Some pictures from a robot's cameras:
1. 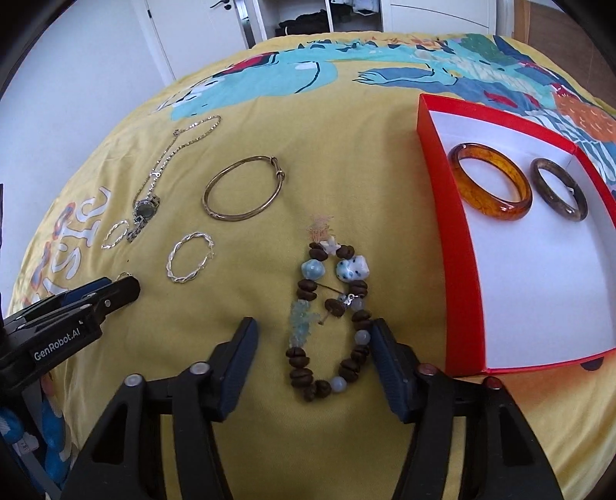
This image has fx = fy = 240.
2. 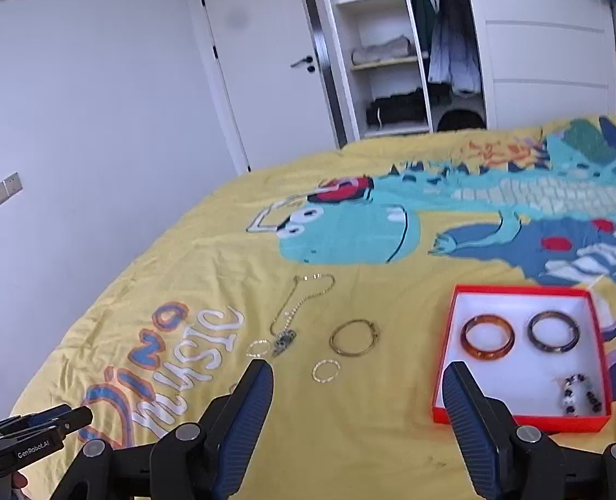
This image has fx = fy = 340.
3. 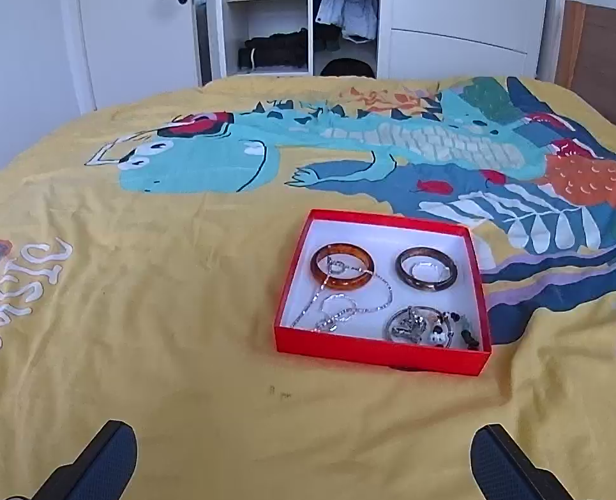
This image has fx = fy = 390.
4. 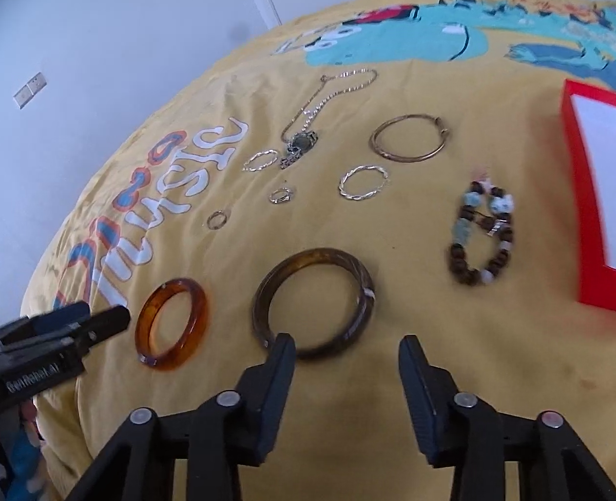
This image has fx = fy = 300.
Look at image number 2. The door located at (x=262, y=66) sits 206 centimeters from the camera.
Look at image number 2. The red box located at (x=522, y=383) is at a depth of 32 centimeters.
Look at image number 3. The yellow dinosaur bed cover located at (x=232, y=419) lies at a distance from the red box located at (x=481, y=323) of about 26 centimeters.
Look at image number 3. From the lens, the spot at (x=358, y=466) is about 27 centimeters away.
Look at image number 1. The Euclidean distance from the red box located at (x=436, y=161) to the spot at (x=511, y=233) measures 7 centimeters.
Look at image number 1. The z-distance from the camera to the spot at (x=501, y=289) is 10 centimeters.
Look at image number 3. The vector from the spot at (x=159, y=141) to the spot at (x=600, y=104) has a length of 139 centimeters.
